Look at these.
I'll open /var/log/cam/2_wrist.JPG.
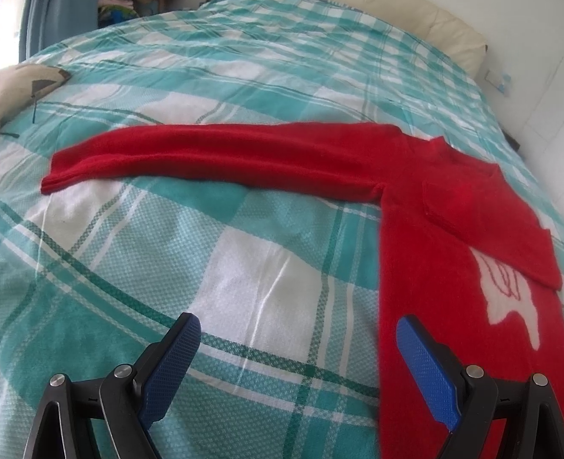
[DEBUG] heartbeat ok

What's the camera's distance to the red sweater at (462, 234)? ~0.226 m
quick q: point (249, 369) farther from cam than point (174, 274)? no
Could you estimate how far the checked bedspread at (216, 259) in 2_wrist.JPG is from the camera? ~0.162 m
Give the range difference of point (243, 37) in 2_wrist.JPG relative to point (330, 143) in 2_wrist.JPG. ~0.330 m
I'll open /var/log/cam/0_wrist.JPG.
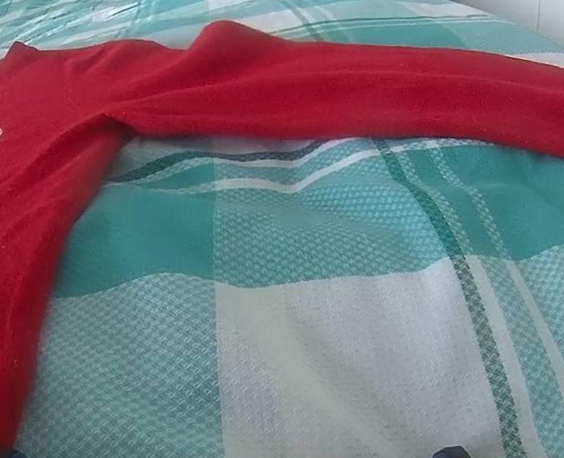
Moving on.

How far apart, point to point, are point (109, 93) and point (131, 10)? ~0.435 m
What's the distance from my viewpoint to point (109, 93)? ~0.270 m
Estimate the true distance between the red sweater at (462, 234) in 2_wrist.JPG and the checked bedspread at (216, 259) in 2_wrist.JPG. ~0.238 m
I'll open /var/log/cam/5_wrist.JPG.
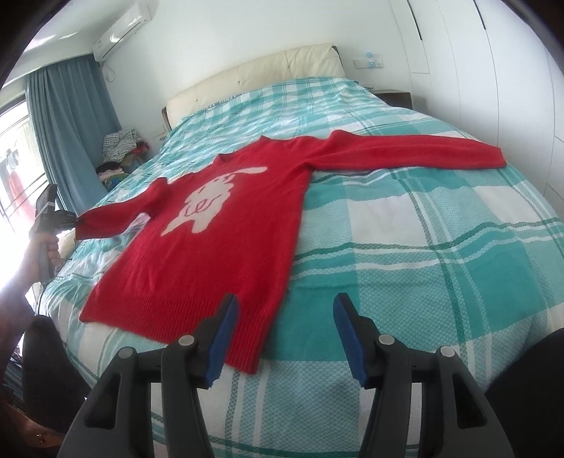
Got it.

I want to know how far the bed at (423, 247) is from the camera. ~0.165 m
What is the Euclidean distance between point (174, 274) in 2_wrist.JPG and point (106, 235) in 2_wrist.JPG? ~0.059 m
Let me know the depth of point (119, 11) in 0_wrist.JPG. ~0.623 m
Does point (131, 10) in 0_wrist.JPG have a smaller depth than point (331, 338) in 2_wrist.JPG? no
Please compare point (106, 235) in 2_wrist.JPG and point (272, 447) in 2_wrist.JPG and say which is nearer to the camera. point (272, 447) in 2_wrist.JPG
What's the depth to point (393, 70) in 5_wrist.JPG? ~1.291 m
